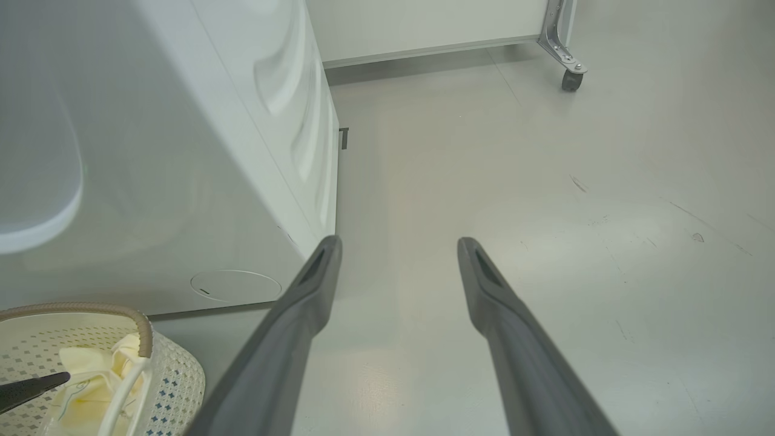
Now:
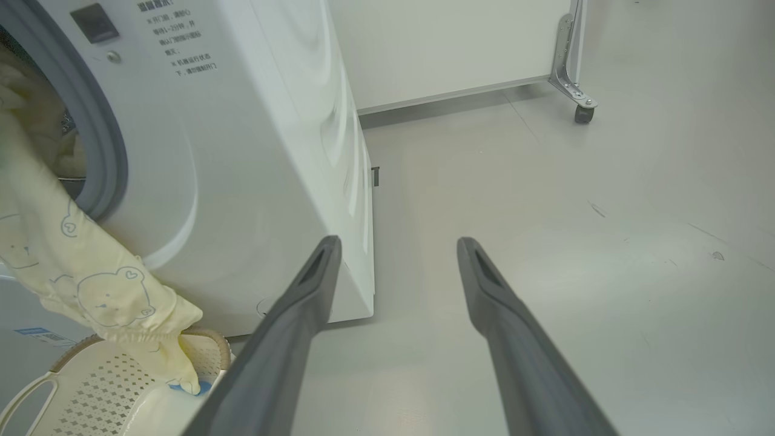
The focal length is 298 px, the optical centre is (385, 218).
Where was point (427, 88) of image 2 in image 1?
[406, 40]
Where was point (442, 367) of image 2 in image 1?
[402, 350]
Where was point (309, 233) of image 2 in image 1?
[236, 200]
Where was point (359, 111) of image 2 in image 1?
[326, 64]
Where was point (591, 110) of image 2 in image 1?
[579, 76]
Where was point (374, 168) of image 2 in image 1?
[342, 129]
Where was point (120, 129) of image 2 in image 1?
out of view
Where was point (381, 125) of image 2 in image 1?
[353, 81]
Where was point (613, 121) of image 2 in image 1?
[601, 90]
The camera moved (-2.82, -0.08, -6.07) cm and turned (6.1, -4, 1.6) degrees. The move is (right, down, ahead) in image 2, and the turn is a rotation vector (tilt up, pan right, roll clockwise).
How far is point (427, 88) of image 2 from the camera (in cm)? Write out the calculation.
Same point in image 1: (406, 40)
Lens distortion: small
Without the rotation = (406, 40) rotated by (-6.1, 4, -1.6) degrees = (421, 79)
Shift in y = 79 - 88 = -9 px, too small to triangulate
Estimated depth ≈ 89.6 cm
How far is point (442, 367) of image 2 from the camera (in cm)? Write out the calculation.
Same point in image 1: (402, 350)
Lens distortion: small
Without the rotation = (402, 350) rotated by (-6.1, 4, -1.6) degrees = (429, 390)
Shift in y = 390 - 367 = 23 px
Pixels from centre = 390 - 218 = 172 px
Depth = (focal length × move down - pixels from centre × move ahead) / shift = (298 × (-0.08) - 172 × (-6.07)) / 23 = (-23.84 - (-1044.04)) / 23 = 1020.2 / 23 = 44.4 cm
